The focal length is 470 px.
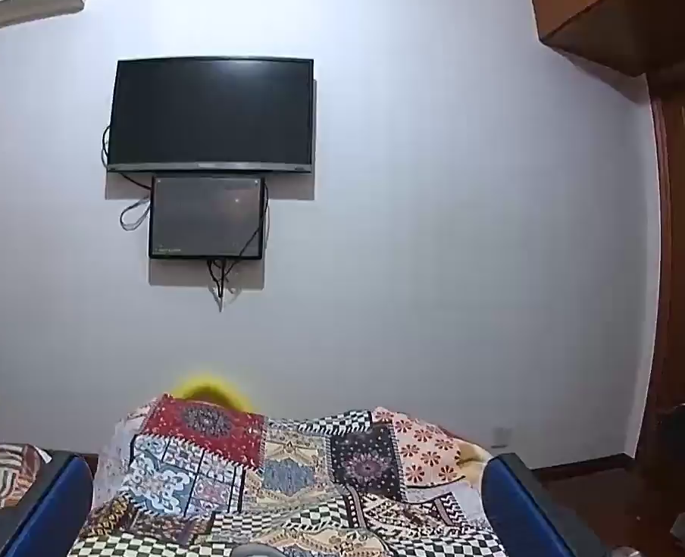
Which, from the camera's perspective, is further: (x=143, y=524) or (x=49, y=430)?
(x=49, y=430)

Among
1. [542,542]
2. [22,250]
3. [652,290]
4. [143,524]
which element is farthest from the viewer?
[652,290]

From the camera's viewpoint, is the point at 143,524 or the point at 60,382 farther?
the point at 60,382

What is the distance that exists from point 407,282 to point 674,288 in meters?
1.38

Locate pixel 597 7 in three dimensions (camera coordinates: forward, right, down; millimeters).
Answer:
(1456, 1063, -1115)

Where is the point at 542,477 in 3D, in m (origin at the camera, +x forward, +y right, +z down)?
(1.960, 0.992, 0.921)

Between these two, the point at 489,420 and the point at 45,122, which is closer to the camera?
the point at 45,122

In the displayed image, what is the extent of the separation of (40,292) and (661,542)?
263.1cm

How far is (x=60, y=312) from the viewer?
4.955ft

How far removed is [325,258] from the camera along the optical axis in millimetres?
1703

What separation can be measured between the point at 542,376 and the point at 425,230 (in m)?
0.85

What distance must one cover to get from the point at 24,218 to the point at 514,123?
2.03 m

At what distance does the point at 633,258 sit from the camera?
2005 millimetres

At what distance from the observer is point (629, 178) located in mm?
1994

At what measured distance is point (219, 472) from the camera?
0.77 metres

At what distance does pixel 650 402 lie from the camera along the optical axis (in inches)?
75.19

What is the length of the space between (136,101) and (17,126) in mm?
537

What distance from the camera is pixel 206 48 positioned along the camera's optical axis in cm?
159.6

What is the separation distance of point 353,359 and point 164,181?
94.6cm

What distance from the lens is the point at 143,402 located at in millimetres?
1584

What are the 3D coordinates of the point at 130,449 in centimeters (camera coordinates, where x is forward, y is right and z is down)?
(73.6, -37.8, 30.6)

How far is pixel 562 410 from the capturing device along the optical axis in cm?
195.2

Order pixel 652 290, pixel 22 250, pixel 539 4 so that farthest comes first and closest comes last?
pixel 652 290
pixel 539 4
pixel 22 250
